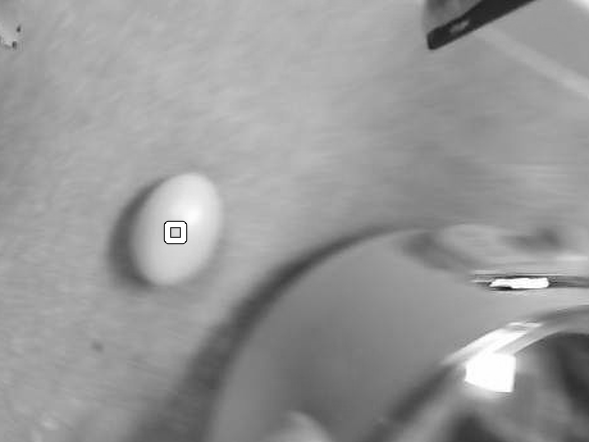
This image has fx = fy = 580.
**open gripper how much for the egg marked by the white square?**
About 1.8 inches.

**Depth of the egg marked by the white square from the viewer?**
Depth: 11.4 inches.

